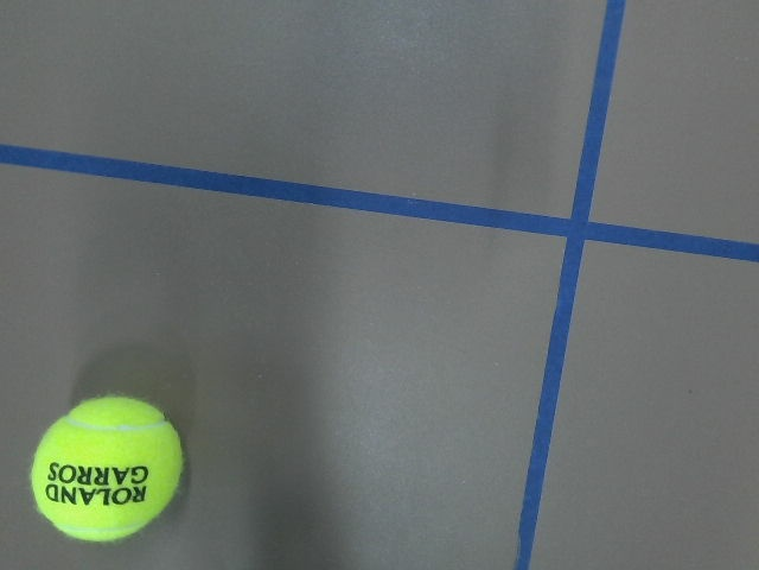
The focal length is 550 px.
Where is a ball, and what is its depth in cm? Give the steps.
Pixel: (107, 468)
Edges: (67, 416), (146, 522)
Size in the image = √((146 - 67)² + (522 - 416)²) = 132 px
Actual size ≈ 6.4 cm
Distance from the camera = focal length · actual size / size in the image = 550 · 6.4 / 132 = 26.7 cm
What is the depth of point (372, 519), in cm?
32.1
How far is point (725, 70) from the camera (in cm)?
29.9
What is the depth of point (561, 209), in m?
0.30
